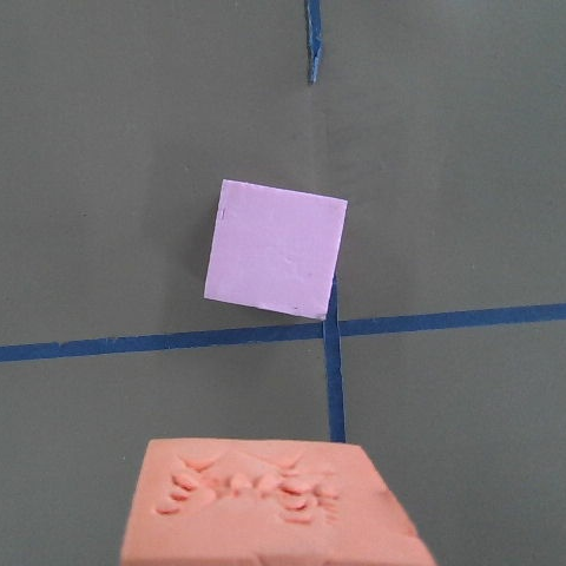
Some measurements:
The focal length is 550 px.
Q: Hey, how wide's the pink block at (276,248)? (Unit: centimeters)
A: approximately 6.2 cm
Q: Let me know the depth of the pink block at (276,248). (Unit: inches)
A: approximately 10.6 in
